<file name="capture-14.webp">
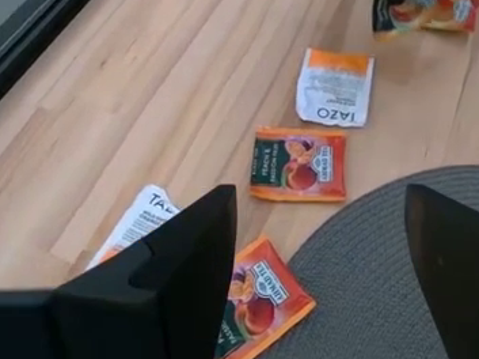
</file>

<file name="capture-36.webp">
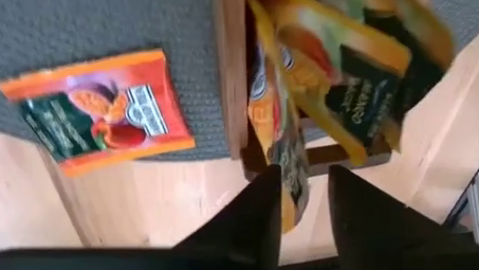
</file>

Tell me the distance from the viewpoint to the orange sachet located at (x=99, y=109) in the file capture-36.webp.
176 mm
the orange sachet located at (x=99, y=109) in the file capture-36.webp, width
74 mm
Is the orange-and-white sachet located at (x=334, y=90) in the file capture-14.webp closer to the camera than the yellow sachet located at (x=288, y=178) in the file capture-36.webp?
no
